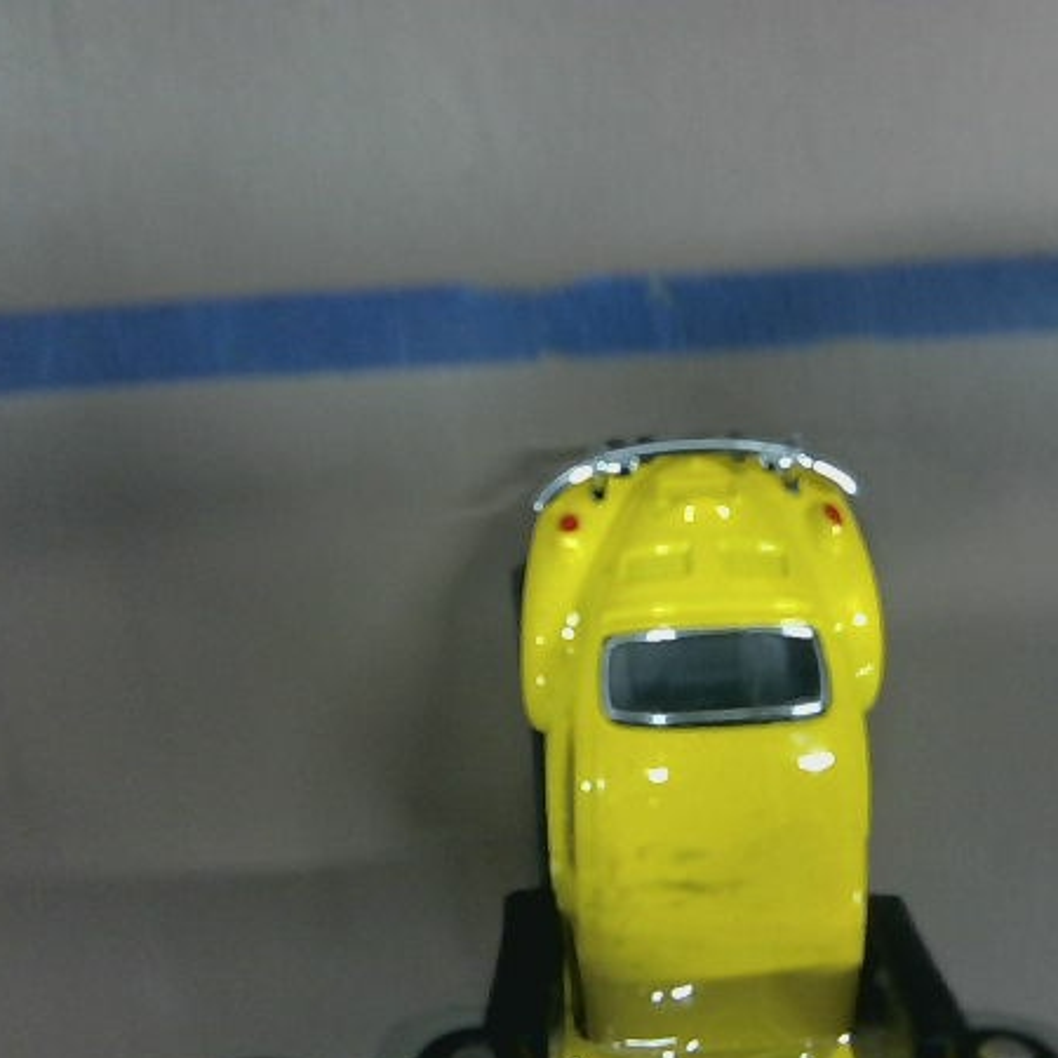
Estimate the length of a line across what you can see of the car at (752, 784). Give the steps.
Real size: about 4.0 cm
Endpoints: (544, 784), (868, 784)
Apparent size = 868 - 544 = 324 px
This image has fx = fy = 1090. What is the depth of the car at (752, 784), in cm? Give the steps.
Depth = focal length * real size / apparent size = 1090 * 4.0 / 324 = 13.5 cm
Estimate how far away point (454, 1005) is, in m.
0.178
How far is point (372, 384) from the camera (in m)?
0.143
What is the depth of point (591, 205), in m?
0.137
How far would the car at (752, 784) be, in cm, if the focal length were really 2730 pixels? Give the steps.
Depth = focal length * real size / apparent size = 2730 * 4.0 / 324 = 33.7 cm
